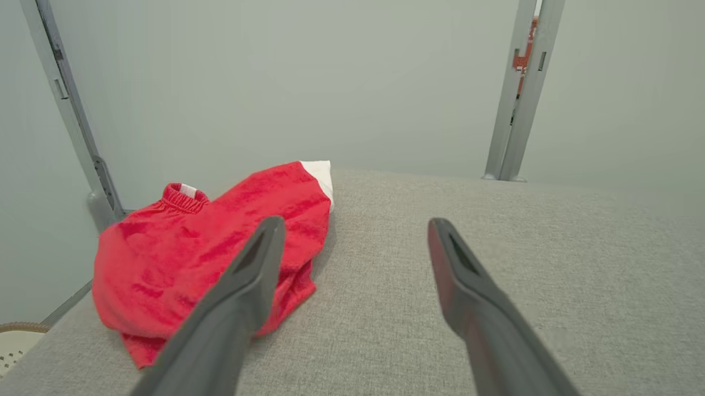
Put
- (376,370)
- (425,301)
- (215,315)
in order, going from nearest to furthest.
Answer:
(215,315) < (376,370) < (425,301)

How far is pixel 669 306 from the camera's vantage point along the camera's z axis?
258 millimetres

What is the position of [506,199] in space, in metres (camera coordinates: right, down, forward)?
(0.182, 0.001, 0.412)

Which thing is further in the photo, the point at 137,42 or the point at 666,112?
the point at 137,42

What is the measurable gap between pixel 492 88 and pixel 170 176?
0.811 m

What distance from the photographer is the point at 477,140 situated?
2.497 feet

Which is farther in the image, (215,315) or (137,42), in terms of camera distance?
(137,42)

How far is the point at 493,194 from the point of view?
16.65 inches

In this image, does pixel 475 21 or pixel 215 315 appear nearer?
pixel 215 315

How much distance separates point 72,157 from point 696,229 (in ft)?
3.080

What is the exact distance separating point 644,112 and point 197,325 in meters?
0.894

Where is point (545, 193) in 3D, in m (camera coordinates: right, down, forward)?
(0.237, -0.006, 0.428)

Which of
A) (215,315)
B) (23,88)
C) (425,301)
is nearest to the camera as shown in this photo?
(215,315)

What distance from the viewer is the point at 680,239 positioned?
340 millimetres

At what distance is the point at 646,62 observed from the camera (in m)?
0.649

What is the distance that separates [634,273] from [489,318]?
0.309 meters

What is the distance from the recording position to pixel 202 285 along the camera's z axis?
221 millimetres

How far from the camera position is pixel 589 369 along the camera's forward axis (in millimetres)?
217

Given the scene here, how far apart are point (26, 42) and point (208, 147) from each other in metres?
0.385

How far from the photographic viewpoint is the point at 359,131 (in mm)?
787

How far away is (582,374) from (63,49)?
1096 millimetres

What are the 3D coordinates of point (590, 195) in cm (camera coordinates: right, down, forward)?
(29.2, -0.3, 42.5)

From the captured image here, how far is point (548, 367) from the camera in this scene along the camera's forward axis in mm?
59
